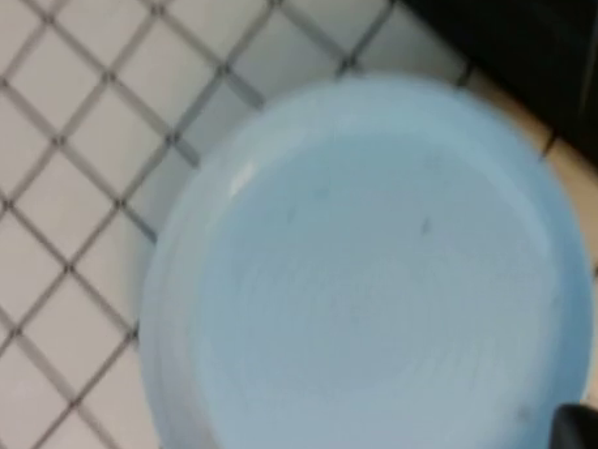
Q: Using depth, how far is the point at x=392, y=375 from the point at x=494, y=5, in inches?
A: Close to 7.0 inches.
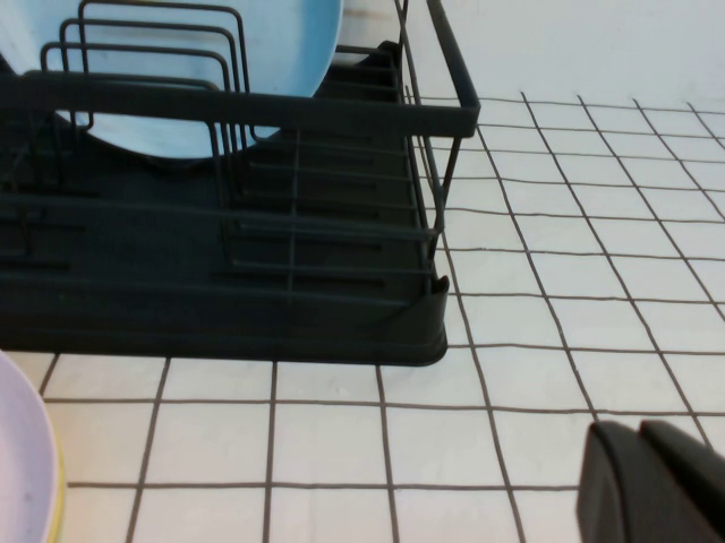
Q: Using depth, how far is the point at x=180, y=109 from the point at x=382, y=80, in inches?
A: Close to 11.9 inches.
